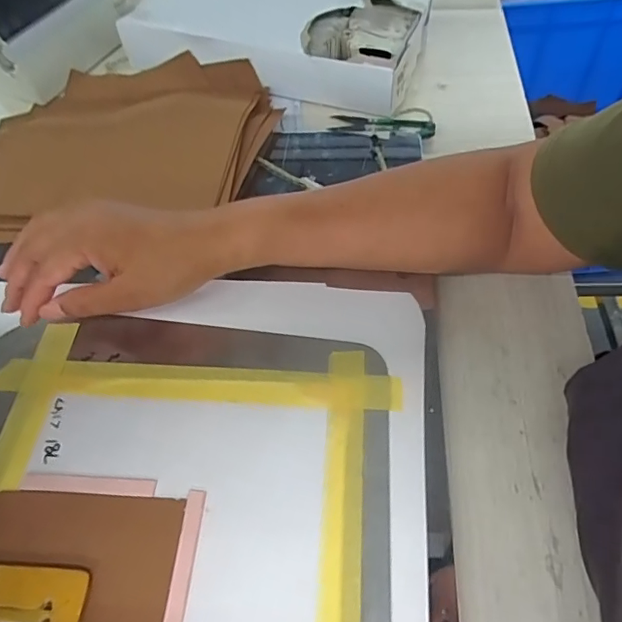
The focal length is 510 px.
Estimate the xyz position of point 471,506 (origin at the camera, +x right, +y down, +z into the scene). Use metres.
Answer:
(0.099, 0.120, 0.316)

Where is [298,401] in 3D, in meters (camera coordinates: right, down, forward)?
(-0.008, 0.060, 0.343)

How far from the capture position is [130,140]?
1.683ft

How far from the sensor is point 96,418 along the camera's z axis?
1.150 feet

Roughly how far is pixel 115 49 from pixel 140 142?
16.3 cm

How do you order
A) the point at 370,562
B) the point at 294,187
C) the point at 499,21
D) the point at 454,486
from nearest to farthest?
1. the point at 370,562
2. the point at 454,486
3. the point at 294,187
4. the point at 499,21

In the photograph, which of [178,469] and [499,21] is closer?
[178,469]

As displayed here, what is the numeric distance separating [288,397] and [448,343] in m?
0.125

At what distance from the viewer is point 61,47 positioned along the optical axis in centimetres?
56.7

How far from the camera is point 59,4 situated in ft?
1.861

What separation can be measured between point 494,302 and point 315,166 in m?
0.197

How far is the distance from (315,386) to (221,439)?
0.070 meters

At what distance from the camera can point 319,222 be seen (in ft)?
1.150

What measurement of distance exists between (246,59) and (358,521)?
44.8 cm

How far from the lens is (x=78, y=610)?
0.933ft

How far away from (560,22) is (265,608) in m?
0.824

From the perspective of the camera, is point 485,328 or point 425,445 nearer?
point 425,445

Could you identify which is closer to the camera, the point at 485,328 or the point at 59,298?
the point at 59,298

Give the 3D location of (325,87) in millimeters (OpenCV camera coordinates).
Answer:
(15, -225, 510)

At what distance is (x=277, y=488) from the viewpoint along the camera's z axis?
1.026ft

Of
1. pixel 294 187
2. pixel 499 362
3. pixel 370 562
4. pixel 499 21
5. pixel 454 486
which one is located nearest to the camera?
pixel 370 562

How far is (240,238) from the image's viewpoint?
0.348m

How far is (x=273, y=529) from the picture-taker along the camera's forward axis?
302 millimetres
